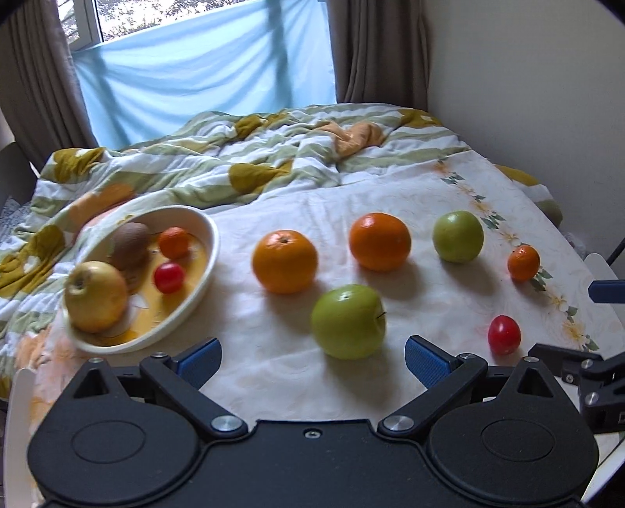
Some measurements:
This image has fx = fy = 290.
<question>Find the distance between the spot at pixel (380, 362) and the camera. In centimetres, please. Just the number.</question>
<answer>20.8</answer>
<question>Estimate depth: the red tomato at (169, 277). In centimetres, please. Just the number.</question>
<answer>24.8</answer>
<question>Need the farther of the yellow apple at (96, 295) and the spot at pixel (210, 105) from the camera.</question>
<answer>spot at pixel (210, 105)</answer>
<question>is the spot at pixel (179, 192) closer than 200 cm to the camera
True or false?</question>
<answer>True.</answer>
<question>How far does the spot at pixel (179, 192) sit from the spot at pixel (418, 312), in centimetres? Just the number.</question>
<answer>66.4</answer>
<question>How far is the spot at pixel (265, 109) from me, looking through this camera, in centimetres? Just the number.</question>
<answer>131.3</answer>
